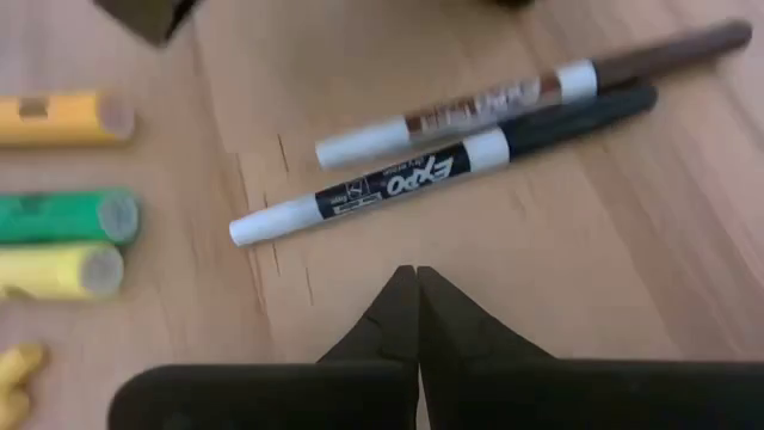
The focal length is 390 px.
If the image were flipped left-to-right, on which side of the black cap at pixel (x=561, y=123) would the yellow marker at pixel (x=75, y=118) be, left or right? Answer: Right.
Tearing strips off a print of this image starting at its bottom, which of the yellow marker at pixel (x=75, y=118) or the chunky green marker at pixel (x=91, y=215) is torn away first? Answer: The chunky green marker.
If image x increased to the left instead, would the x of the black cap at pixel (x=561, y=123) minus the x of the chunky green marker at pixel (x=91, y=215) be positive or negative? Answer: Negative.
